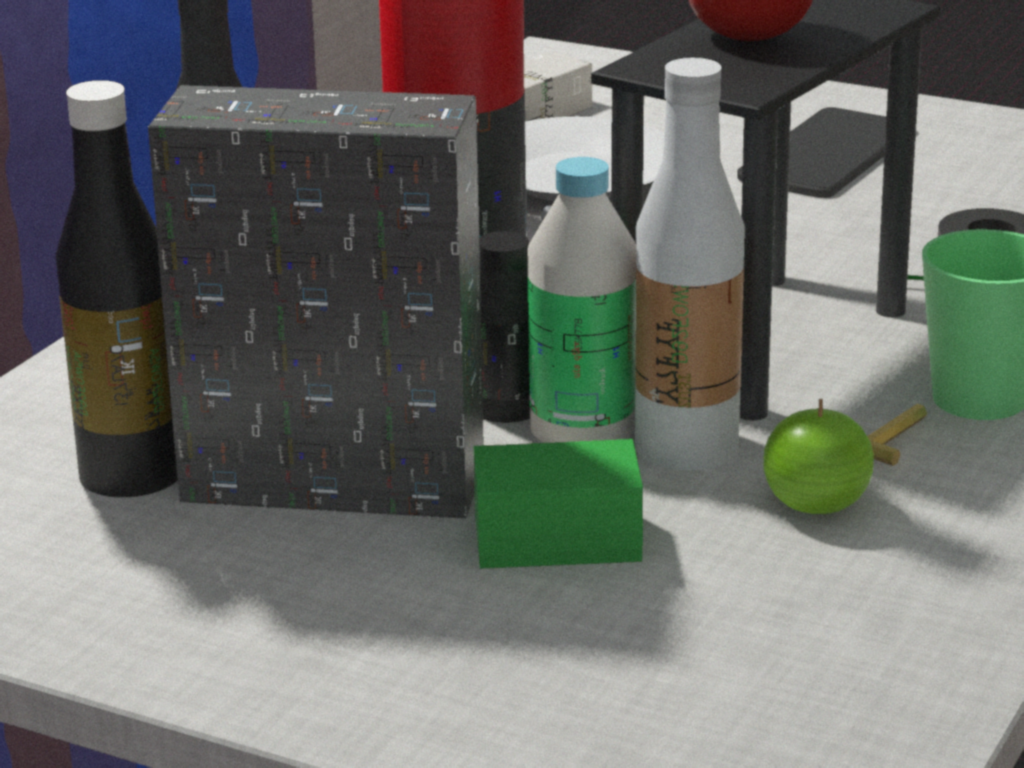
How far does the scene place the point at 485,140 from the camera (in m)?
1.525

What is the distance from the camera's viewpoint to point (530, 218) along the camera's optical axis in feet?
5.808

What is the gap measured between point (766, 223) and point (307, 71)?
0.902 m

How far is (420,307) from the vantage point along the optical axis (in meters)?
1.330

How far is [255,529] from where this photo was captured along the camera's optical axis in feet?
4.519

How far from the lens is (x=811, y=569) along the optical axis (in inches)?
52.33

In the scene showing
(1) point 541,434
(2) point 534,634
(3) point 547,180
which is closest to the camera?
(2) point 534,634

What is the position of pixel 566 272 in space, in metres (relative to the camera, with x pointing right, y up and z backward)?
(0.031, 0.062, -1.406)

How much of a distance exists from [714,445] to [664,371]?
5.5cm

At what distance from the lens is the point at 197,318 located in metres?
1.352

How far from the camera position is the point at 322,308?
52.71 inches

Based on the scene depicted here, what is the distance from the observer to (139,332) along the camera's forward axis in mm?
1372

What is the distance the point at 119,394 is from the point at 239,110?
0.580ft

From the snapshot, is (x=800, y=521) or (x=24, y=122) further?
(x=24, y=122)

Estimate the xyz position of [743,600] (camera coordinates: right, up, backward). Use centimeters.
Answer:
(12.0, -11.2, -130.2)

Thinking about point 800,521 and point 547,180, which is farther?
point 547,180

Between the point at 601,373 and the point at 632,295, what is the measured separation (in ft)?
0.157
